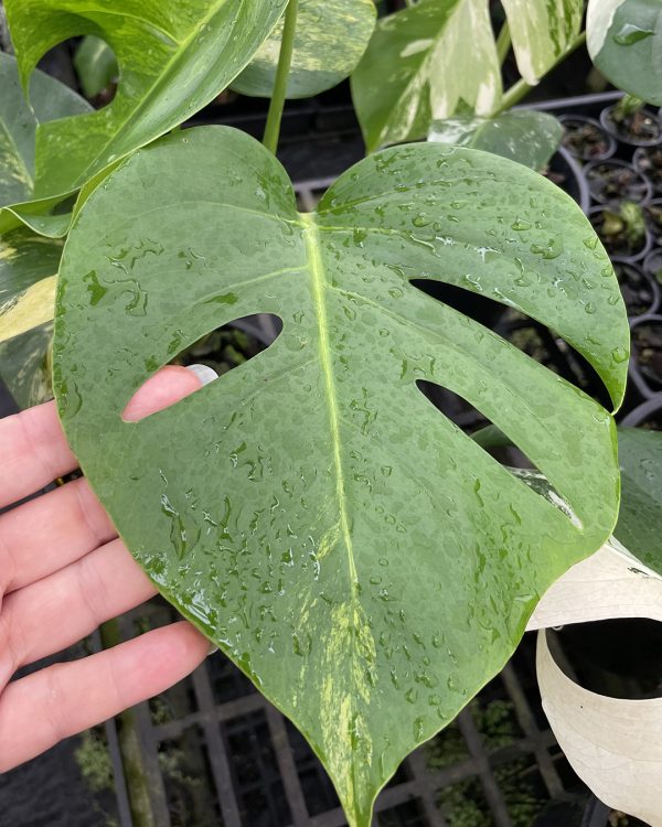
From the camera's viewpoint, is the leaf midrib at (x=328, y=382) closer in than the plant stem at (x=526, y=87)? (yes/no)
Yes
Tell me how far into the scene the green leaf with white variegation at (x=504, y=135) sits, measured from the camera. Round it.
32 centimetres
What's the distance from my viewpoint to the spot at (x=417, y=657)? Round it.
21 centimetres
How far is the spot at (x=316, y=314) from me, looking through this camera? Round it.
24 centimetres
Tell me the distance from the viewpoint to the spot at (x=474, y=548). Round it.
22 centimetres
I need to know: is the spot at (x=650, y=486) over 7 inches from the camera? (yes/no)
Yes
